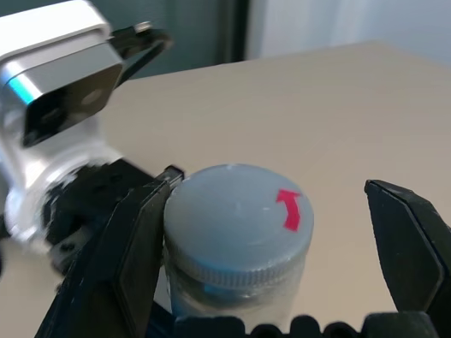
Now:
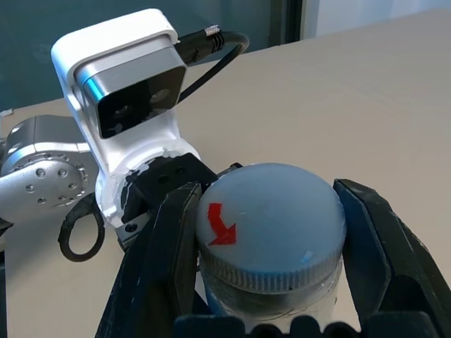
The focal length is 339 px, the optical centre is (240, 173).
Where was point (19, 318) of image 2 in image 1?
out of view
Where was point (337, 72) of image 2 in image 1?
[281, 91]
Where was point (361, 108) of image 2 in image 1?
[305, 127]
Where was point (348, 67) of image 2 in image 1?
[292, 87]
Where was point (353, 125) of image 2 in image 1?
[297, 143]
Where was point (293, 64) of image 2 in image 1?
[238, 82]
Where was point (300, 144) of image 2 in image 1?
[244, 161]
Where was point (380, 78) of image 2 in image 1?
[322, 99]
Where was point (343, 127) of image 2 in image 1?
[287, 145]
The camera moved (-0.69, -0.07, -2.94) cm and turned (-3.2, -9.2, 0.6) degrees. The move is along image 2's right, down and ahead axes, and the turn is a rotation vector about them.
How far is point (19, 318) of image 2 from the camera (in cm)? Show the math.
Match in image 1: out of view, so can't triangulate
Depth ≈ 31.6 cm
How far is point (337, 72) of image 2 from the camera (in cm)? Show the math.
Match in image 1: (281, 91)
Lens distortion: small
Corrected for the turn = (281, 91) rotated by (3.2, 9.2, -0.6) degrees = (338, 67)
Parallax in y = 67 - 72 = -5 px, too small to triangulate
Depth ≈ 75.1 cm
